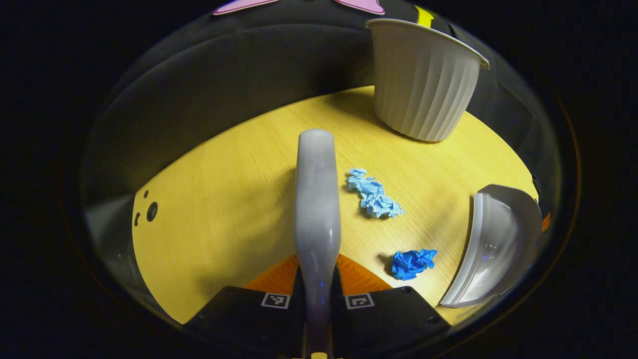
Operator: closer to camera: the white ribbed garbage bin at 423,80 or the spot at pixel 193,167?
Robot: white ribbed garbage bin at 423,80
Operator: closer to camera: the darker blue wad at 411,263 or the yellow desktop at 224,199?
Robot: darker blue wad
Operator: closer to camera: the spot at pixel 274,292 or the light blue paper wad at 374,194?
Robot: spot at pixel 274,292
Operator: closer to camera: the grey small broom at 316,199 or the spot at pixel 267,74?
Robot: grey small broom at 316,199
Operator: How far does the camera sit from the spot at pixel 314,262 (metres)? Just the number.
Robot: 0.104
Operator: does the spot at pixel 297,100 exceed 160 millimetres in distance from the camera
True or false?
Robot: true
